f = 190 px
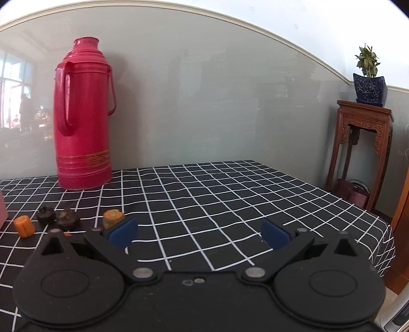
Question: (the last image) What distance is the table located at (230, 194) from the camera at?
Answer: 401mm.

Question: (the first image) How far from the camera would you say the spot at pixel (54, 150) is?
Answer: 433mm.

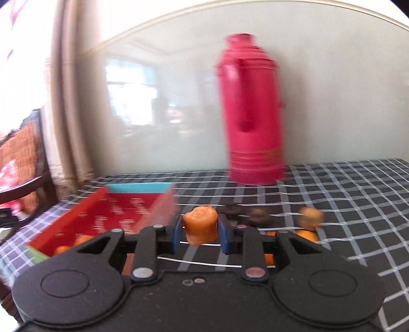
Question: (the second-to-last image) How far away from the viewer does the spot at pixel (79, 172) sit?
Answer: 358mm.

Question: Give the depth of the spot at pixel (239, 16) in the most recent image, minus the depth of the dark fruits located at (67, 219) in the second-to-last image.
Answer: 190mm.

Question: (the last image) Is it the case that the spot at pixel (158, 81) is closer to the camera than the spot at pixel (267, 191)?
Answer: No.

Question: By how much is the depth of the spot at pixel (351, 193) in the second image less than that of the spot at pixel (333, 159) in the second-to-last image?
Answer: 512mm.

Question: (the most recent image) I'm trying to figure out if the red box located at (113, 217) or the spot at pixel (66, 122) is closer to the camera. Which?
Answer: The red box located at (113, 217).

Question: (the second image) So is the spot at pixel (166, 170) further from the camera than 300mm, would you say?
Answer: Yes.

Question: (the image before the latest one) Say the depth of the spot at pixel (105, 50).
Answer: 414mm.

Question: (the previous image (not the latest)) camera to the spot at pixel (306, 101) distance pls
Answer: 774mm.

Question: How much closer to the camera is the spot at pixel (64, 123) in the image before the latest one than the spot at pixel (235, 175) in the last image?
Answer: 153mm.

